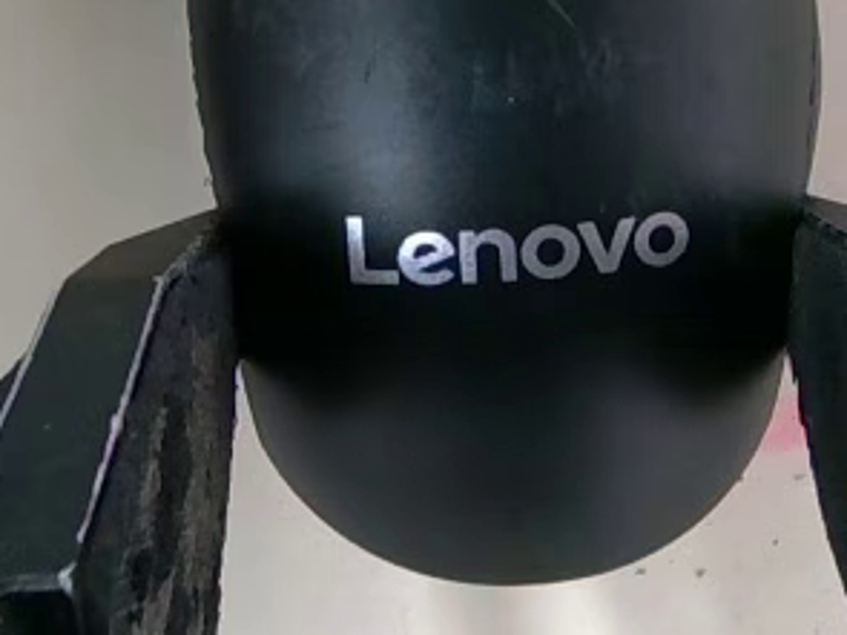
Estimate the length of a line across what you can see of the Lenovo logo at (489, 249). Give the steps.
Real size ≈ 2.6 cm
Edges: (348, 251), (684, 248)
Size in pixels = √((684 - 348)² + (251 - 248)²) = 336 px
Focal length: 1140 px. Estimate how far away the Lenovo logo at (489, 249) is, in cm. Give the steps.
Depth = focal length × real size / size in pixels = 1140 × 2.6 / 336 = 8.8 cm
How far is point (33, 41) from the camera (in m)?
0.131
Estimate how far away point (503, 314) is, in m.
0.086
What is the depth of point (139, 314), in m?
0.073
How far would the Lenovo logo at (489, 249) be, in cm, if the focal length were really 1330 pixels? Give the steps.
Depth = focal length × real size / size in pixels = 1330 × 2.6 / 336 = 10.3 cm
